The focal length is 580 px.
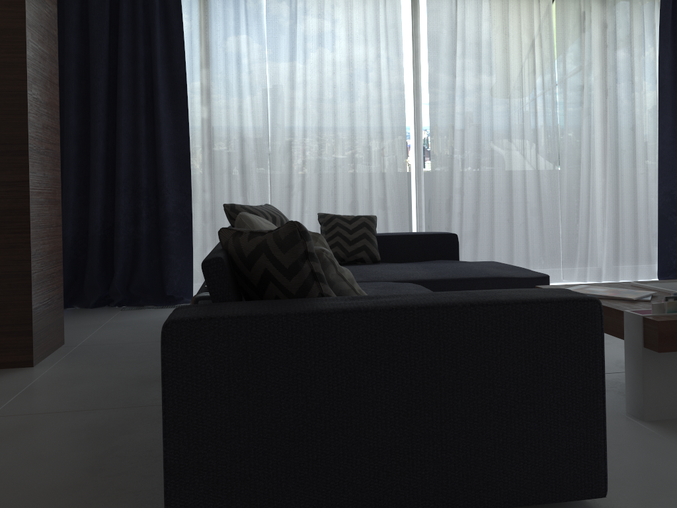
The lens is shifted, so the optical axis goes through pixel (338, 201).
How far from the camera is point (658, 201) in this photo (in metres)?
5.00

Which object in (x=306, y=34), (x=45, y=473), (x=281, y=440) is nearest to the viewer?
(x=281, y=440)

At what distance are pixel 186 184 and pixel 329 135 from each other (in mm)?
1174

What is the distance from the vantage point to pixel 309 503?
1257 mm

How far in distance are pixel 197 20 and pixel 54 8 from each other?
4.99 feet

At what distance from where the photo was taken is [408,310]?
1294mm

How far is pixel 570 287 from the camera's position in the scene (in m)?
2.46

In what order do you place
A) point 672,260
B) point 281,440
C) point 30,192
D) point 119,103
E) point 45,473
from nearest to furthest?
point 281,440 → point 45,473 → point 30,192 → point 119,103 → point 672,260

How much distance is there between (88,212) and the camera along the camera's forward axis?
14.2ft

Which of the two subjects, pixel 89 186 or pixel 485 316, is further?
pixel 89 186

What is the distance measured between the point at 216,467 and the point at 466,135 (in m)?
3.96

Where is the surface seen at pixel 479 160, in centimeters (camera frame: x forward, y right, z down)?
(474, 114, -34)

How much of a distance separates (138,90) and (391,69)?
6.46 ft

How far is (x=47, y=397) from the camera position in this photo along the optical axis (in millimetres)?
2271

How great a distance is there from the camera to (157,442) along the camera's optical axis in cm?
182

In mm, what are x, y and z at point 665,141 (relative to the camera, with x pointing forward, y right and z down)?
(5011, 2805, -520)

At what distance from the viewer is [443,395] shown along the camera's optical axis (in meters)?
1.30

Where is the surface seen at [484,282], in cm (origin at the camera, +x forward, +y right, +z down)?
(327, 82, 45)

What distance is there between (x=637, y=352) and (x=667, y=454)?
35 centimetres

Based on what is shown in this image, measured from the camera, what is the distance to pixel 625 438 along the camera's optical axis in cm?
177

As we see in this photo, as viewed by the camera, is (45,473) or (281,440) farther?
(45,473)

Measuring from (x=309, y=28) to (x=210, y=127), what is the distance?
1.12 meters
